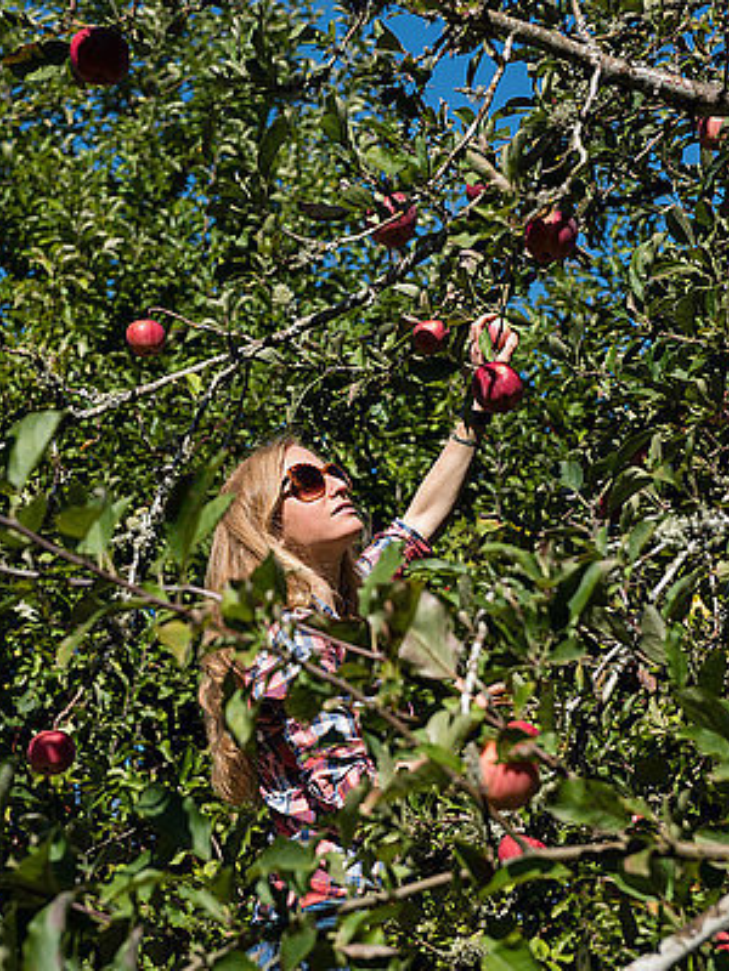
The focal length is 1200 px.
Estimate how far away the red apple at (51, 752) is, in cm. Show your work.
Opposite edges: (26, 752), (76, 752)
True size ≈ 9.9 cm
Apparent size = 76 - 26 = 50 px
Depth = focal length * true size / apparent size = 1200 * 9.9 / 50 = 237.6 cm
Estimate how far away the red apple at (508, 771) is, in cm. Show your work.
Opposite edges: (509, 722), (509, 811)
True size ≈ 10.0 cm
Apparent size = 811 - 722 = 89 px
Depth = focal length * true size / apparent size = 1200 * 10.0 / 89 = 134.8 cm
